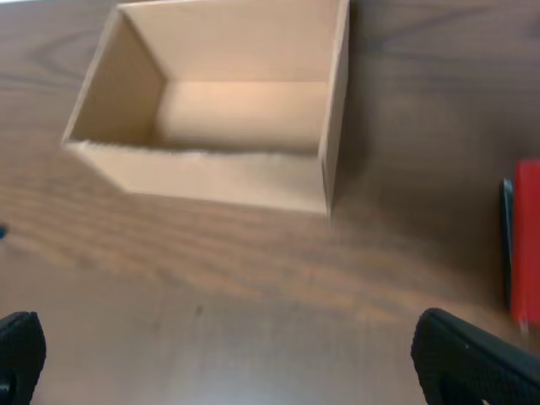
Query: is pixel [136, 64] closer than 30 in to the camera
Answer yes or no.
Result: yes
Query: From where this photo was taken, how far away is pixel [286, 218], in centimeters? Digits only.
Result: 32.7
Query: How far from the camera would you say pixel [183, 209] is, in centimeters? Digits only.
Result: 34.6
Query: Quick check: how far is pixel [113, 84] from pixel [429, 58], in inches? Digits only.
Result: 10.8
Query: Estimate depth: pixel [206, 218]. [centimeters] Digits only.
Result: 33.9
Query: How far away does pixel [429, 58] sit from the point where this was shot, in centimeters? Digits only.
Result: 35.8
